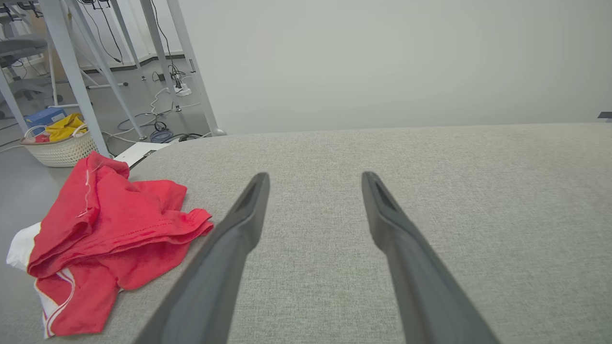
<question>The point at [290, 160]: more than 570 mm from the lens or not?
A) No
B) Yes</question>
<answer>A</answer>
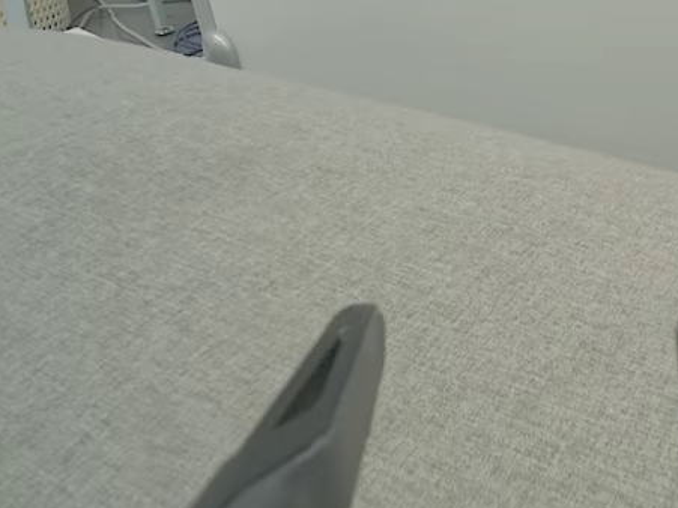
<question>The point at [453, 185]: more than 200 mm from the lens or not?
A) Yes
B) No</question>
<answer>A</answer>
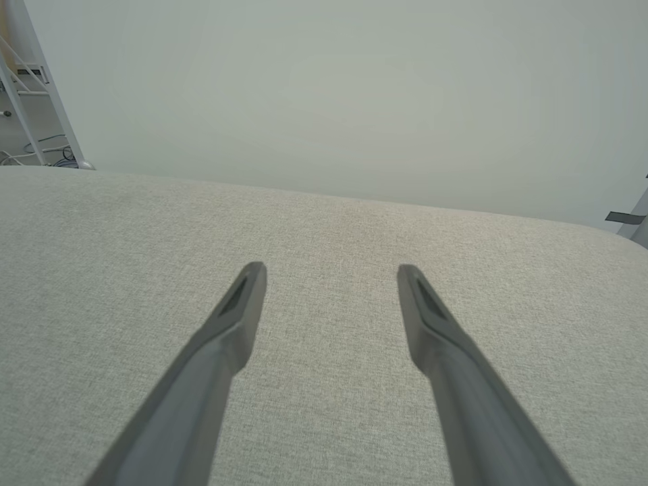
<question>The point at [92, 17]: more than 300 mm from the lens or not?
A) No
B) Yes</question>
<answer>B</answer>
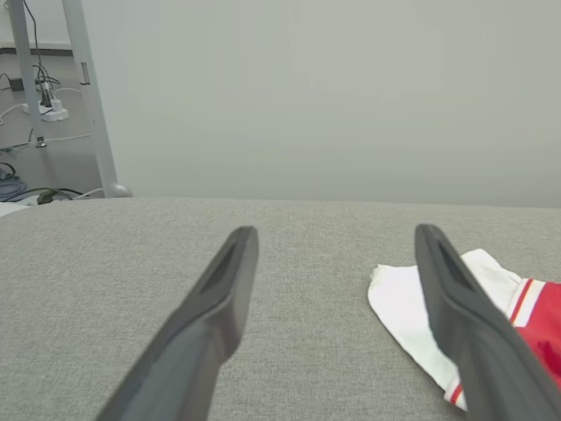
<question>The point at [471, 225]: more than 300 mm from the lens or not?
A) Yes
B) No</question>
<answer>A</answer>
